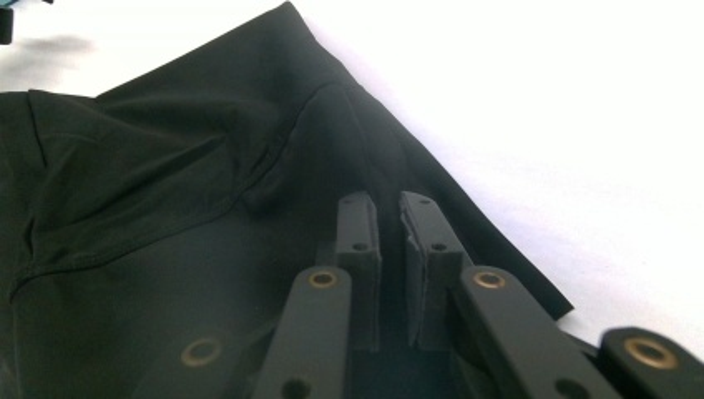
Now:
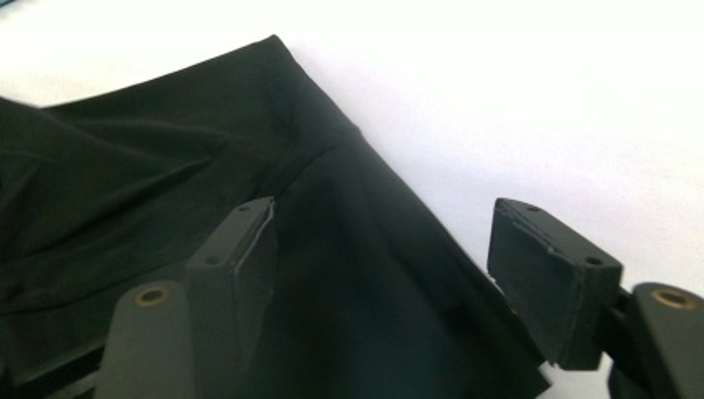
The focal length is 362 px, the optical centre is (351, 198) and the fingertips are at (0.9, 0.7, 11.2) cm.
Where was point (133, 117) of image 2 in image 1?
[157, 93]
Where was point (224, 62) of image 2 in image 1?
[241, 33]
